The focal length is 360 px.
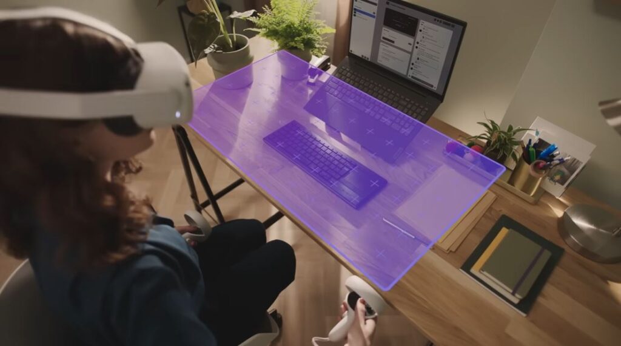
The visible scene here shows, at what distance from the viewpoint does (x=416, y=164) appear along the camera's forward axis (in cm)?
104

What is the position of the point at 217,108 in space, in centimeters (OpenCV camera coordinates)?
(-31, -22, 122)

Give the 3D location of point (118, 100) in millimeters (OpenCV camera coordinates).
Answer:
(-267, -101, 500)

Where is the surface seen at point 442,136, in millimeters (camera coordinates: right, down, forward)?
(405, -113, 1104)

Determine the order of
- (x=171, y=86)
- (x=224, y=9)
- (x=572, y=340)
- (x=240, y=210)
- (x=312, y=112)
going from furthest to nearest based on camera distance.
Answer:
1. (x=224, y=9)
2. (x=240, y=210)
3. (x=312, y=112)
4. (x=572, y=340)
5. (x=171, y=86)

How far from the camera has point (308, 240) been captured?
1757 millimetres

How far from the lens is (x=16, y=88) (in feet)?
1.50

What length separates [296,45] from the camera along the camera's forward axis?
4.36 ft

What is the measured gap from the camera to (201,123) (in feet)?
3.80

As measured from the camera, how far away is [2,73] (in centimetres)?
45

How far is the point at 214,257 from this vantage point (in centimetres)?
108

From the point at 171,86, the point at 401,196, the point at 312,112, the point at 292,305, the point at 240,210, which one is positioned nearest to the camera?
the point at 171,86

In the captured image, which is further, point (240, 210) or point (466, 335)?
point (240, 210)

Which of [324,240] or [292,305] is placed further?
[292,305]

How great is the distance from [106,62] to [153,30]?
2184mm

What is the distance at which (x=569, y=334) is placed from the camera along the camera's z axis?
0.76 m

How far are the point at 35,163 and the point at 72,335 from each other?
1.27 feet

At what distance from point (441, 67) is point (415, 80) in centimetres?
11

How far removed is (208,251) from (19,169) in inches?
25.2

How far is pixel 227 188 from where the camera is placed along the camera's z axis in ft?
5.92

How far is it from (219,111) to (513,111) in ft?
3.04

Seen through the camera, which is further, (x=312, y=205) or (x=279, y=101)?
(x=279, y=101)

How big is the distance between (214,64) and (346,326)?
3.32 ft
